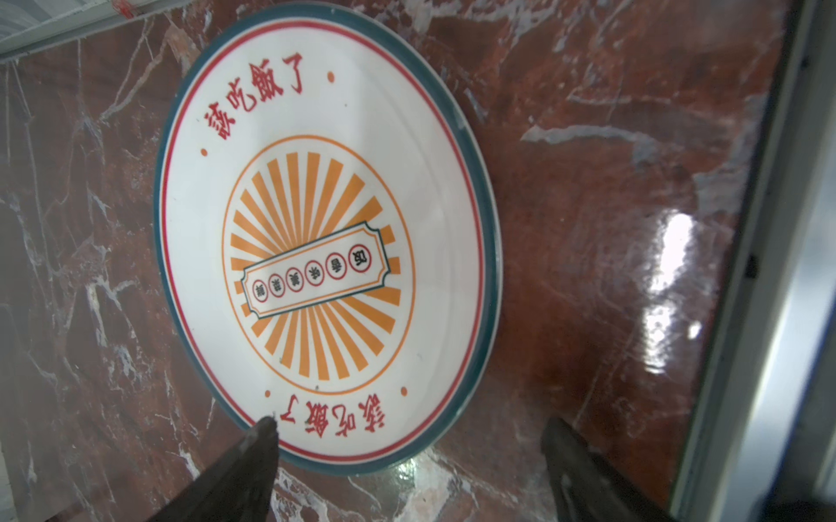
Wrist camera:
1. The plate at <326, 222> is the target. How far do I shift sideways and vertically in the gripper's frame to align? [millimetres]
33mm left / 45mm up
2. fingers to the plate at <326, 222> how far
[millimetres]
82mm
